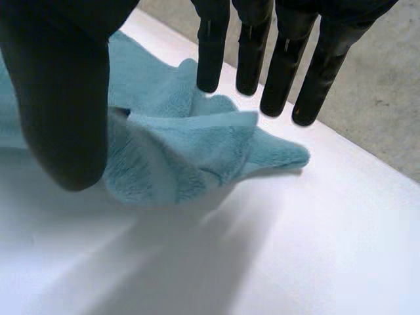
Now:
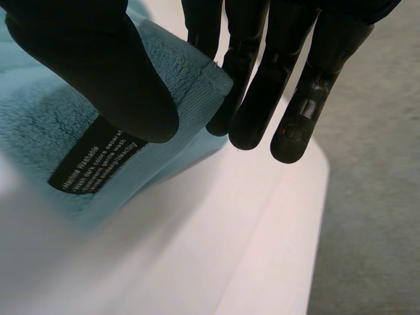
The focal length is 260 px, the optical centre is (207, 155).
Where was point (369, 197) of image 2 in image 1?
out of view
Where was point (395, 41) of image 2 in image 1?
out of view
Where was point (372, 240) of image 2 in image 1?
out of view
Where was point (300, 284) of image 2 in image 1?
out of view
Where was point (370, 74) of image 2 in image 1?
out of view
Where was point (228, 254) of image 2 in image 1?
out of view
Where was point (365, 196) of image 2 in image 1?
out of view
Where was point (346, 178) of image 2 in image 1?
out of view
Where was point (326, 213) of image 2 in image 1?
out of view
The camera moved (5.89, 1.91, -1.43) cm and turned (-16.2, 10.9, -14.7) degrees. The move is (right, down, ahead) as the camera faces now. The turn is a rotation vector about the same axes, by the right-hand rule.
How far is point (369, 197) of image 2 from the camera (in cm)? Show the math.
Match in image 1: out of view, so can't triangulate
Estimated depth ~ 69.7 cm
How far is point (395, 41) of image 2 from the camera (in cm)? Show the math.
Match in image 1: out of view, so can't triangulate
Estimated depth ~ 53.6 cm
